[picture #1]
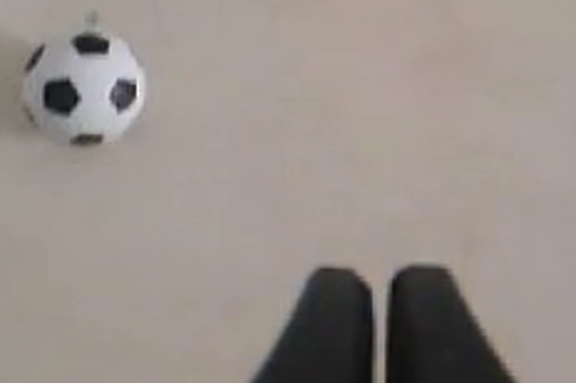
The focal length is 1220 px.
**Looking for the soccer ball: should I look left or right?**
left

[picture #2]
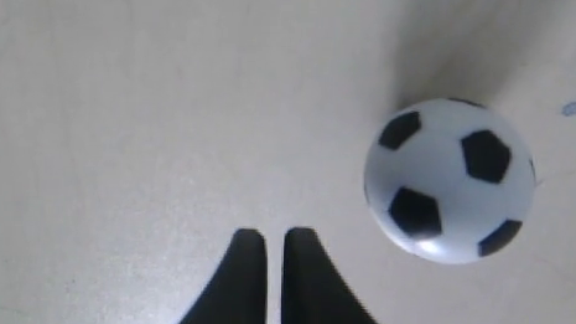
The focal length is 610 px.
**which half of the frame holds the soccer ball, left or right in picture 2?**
right

